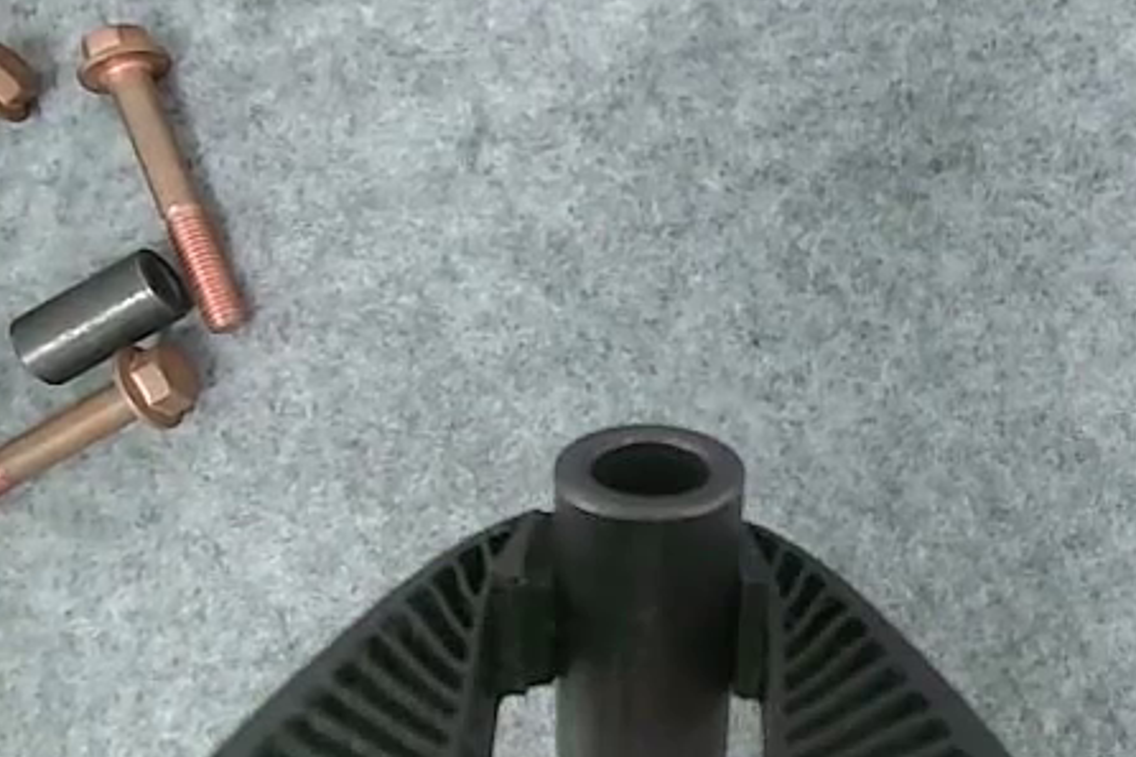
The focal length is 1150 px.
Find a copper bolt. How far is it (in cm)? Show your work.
Position in the image: (126, 62)
Opposite edges: (103, 26), (246, 305)
Span in the image = sqrt((246 - 103)^2 + (305 - 26)^2) = 314 px
True span: about 7.0 cm
Depth = focal length * true span / span in the image = 1150 * 7.0 / 314 = 25.6 cm
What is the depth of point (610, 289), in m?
0.262
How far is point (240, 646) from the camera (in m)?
0.260
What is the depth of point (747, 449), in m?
0.256
